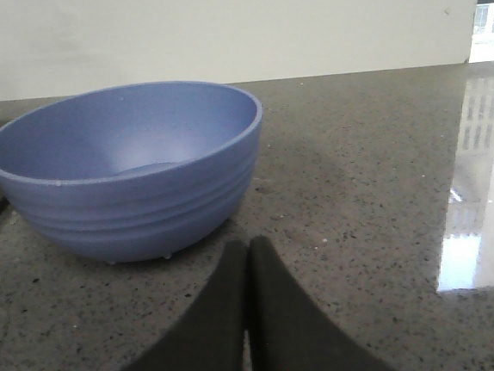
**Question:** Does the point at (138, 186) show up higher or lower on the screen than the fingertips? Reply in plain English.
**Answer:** The point at (138, 186) is higher in the picture.

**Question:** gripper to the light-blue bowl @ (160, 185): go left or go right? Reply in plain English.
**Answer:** With the gripper as reference, the light-blue bowl @ (160, 185) sits to the left.

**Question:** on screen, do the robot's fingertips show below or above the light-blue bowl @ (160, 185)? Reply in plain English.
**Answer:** The robot's fingertips appear below the light-blue bowl @ (160, 185) in the image.

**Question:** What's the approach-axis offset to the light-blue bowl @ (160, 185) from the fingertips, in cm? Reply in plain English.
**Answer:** Moving straight along its axis, the tool tip reaches the level of the light-blue bowl @ (160, 185) after 6.7cm.

